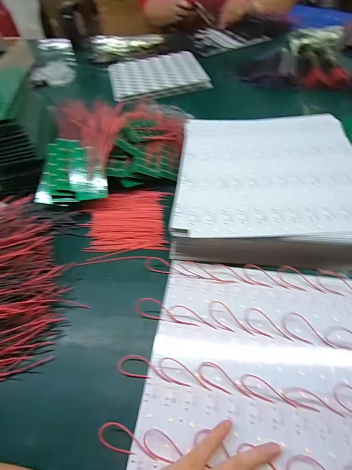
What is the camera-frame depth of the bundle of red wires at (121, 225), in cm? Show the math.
Edges: (85, 209), (164, 209)
Actual span across the line of sight ≈ 13.4 cm
Apparent span = 164 − 85 = 79 px
Focal length ≈ 280 px
Distance = focal length × actual span / apparent span = 280 × 13.4 / 79 = 47.5 cm
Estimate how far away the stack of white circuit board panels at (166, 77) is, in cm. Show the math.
Edges: (111, 86), (205, 70)
Actual span across the line of sight ≈ 26.8 cm
Apparent span = √((205 − 111)² + (86 − 70)²) = 95 px
Distance = focal length × actual span / apparent span = 280 × 26.8 / 95 = 79.0 cm
